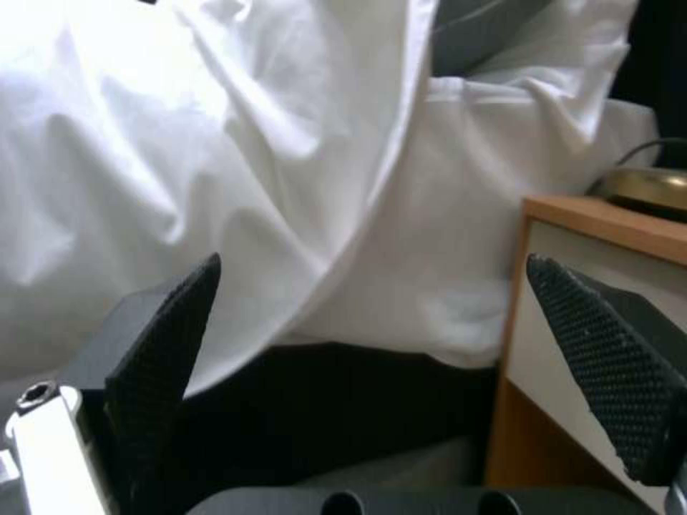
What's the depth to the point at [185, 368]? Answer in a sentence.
It's 3.8 in away.
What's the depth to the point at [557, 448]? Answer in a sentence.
It's 16.9 in away.
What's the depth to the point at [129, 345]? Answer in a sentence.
It's 3.0 in away.
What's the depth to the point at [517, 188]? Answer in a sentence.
It's 13.2 in away.
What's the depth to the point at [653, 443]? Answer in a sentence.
It's 2.8 in away.
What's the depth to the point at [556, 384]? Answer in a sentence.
It's 13.9 in away.
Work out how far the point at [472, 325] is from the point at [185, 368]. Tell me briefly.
Around 11.9 in.
